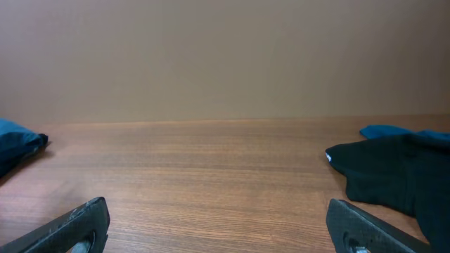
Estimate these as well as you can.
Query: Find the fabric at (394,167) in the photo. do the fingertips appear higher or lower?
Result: The fingertips are lower in the photo.
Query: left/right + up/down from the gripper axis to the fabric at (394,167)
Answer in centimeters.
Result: It's 27.0 centimeters to the right and 13.8 centimeters down in the gripper's frame.
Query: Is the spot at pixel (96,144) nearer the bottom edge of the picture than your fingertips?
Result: No.
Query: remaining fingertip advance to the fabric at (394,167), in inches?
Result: Around 9.0 inches forward.
